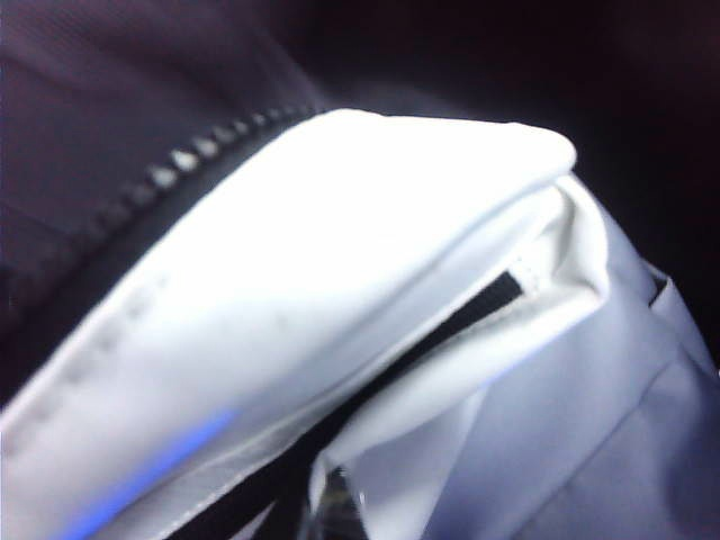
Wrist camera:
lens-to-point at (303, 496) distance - 86 mm.
